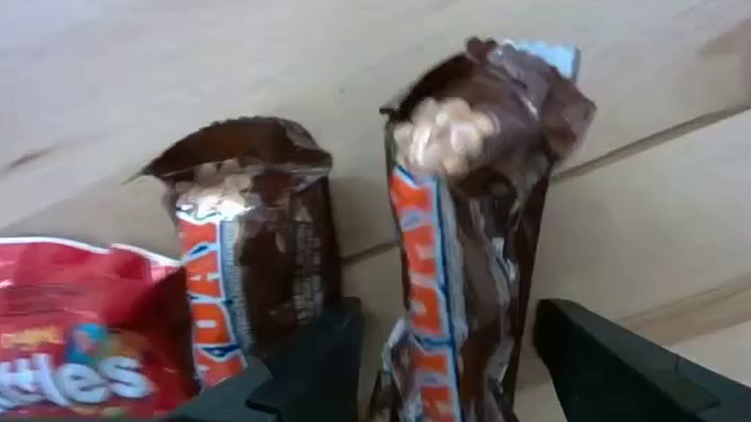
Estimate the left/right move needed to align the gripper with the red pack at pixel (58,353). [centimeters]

Left by 9.3 centimeters.

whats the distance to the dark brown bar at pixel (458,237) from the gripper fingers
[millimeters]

38 millimeters.

